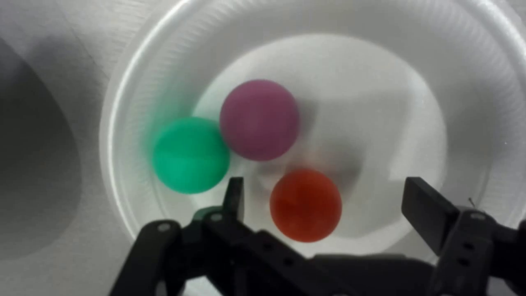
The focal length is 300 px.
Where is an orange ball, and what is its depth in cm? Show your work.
Pixel: (306, 205)
Endpoints: (277, 182), (334, 229)
Apparent size = sqrt((334 - 277)**2 + (229 - 182)**2) = 74 px
Actual size ~ 4.2 cm
Depth = focal length * actual size / apparent size = 300 * 4.2 / 74 = 17.0 cm
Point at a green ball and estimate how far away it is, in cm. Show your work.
Pixel: (192, 155)
Endpoints: (174, 121), (205, 191)
Apparent size = sqrt((205 - 174)**2 + (191 - 121)**2) = 77 px
Actual size ~ 4.2 cm
Depth = focal length * actual size / apparent size = 300 * 4.2 / 77 = 16.4 cm
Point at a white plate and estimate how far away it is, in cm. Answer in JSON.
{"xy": [117, 123], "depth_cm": 15.9}
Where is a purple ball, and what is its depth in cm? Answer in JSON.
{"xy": [259, 119], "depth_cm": 14.0}
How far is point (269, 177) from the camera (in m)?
0.192
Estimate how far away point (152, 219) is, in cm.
18.8
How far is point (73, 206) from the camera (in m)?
0.204
